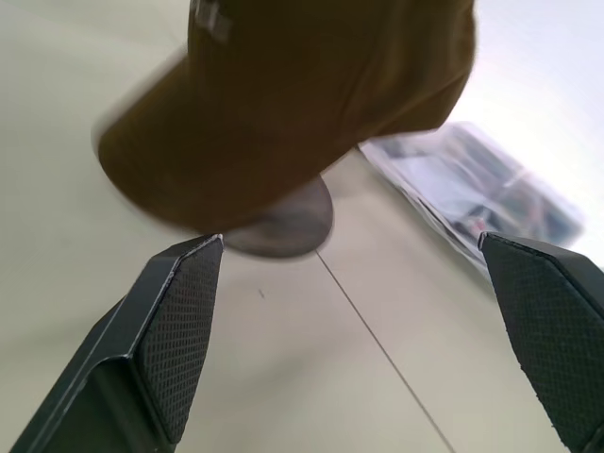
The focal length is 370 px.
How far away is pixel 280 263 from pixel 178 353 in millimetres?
188

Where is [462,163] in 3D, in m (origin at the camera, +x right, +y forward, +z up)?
(0.208, 0.474, 0.079)

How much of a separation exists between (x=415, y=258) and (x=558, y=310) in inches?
10.61

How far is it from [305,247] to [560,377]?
0.205m

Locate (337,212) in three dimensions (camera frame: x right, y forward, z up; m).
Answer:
(0.034, 0.329, 0.011)

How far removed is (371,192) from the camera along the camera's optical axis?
0.375 meters

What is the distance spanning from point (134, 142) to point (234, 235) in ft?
0.273

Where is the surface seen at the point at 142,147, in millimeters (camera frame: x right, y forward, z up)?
(-84, 199, 42)

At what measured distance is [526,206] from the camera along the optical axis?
44.6cm

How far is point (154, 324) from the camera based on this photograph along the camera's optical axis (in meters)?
0.062

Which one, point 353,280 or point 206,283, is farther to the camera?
point 353,280

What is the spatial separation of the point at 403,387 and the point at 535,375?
169 millimetres

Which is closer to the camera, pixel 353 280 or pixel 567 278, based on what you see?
pixel 567 278

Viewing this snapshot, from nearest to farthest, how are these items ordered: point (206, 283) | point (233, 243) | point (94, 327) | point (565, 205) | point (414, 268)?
point (94, 327)
point (206, 283)
point (233, 243)
point (414, 268)
point (565, 205)

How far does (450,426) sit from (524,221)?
0.286 metres

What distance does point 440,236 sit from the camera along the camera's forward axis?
1.238 ft

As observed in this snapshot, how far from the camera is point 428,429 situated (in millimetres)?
217

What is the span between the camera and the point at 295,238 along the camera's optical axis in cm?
26.9

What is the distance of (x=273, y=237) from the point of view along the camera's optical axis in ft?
0.848

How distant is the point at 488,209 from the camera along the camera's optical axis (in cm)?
41.3

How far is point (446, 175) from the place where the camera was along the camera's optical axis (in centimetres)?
43.4

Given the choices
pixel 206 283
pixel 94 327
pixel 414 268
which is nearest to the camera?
pixel 94 327

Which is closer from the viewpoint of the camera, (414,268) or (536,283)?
(536,283)
